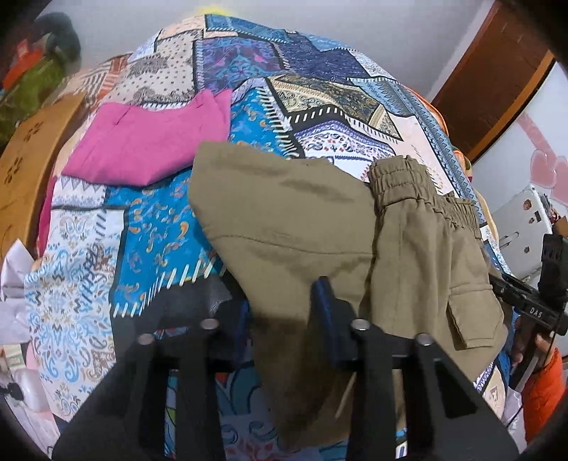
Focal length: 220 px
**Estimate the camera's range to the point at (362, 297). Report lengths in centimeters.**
12.2 centimeters

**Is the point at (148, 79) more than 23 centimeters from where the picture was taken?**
yes

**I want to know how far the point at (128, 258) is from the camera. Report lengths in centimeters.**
18.0 centimeters

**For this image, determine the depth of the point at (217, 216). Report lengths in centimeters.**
11.2 centimeters

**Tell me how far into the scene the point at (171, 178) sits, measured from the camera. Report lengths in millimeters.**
228 millimeters

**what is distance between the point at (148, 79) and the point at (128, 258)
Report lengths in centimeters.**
36.1 centimeters

